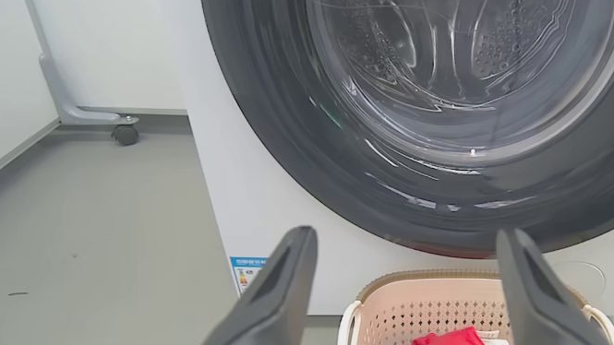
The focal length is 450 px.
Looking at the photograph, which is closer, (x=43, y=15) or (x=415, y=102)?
(x=415, y=102)

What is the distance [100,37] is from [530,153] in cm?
111.3

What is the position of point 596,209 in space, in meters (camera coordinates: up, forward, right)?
(-0.038, 0.392, 0.276)

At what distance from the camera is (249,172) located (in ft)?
1.85

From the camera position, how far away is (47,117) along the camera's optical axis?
1.29m

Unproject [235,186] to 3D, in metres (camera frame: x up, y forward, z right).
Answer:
(-0.018, 0.579, -0.081)

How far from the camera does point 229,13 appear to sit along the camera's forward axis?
44.7cm

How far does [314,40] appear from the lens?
0.48 meters

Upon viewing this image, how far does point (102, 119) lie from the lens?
1.36m

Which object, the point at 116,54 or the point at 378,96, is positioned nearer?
the point at 378,96

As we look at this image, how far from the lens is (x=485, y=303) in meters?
0.56

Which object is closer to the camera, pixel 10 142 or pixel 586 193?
pixel 586 193

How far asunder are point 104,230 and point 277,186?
1.762 feet

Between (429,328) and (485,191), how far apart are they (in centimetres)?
22.4

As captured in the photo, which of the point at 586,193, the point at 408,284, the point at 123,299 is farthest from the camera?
the point at 123,299

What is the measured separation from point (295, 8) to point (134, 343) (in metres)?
0.53

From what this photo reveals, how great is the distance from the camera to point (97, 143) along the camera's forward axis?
4.308ft

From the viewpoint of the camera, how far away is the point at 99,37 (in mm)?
1229

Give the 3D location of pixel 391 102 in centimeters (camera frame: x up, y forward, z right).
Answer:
(7.9, 51.8, 9.7)

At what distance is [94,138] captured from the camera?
134.6 cm

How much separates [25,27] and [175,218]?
2.027 feet

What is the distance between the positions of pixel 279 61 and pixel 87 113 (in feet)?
3.41

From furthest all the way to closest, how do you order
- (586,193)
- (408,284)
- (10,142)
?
(10,142), (408,284), (586,193)
